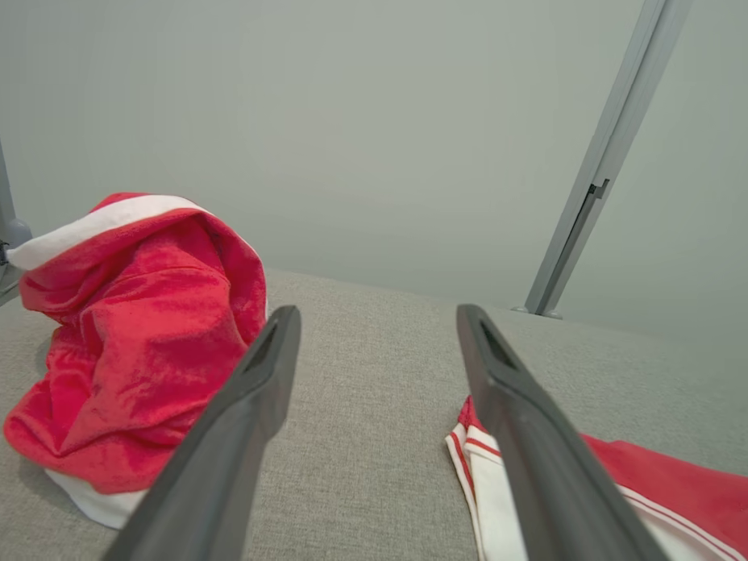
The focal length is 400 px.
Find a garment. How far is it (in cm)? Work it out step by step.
Location: (146, 280)
Edges: (19, 452), (196, 205)
Apparent size = sqrt((196 - 19)^2 + (452 - 205)^2) = 304 px
Actual size ≈ 14.1 cm
Depth = focal length * actual size / apparent size = 400 * 14.1 / 304 = 18.6 cm
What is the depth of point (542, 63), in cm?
58.1
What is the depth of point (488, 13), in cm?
55.2
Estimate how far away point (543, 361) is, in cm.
36.6
